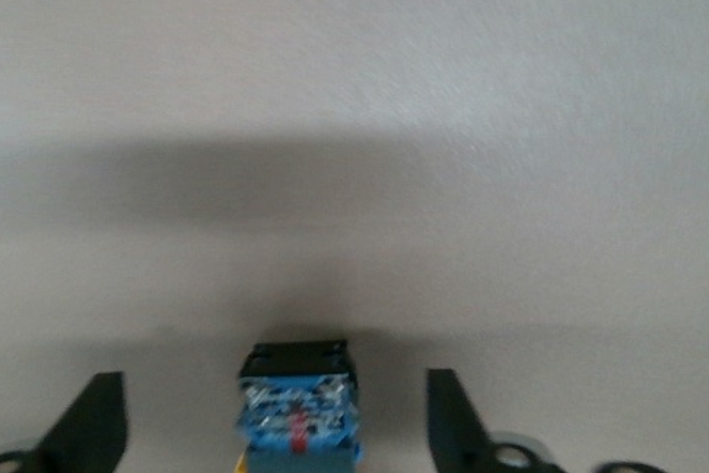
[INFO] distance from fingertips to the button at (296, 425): 1.3 cm.
